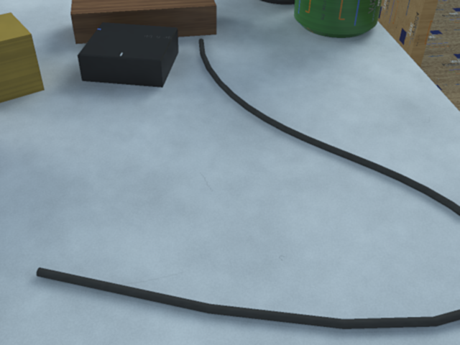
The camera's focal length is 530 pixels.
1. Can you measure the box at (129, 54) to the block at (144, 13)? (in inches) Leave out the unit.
2.8
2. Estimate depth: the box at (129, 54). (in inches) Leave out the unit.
14.8
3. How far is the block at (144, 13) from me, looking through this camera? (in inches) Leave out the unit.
17.0
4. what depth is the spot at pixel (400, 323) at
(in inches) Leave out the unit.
9.0
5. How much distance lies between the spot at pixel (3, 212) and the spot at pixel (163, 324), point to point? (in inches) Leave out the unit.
4.5
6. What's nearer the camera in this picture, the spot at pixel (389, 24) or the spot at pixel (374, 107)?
spot at pixel (374, 107)
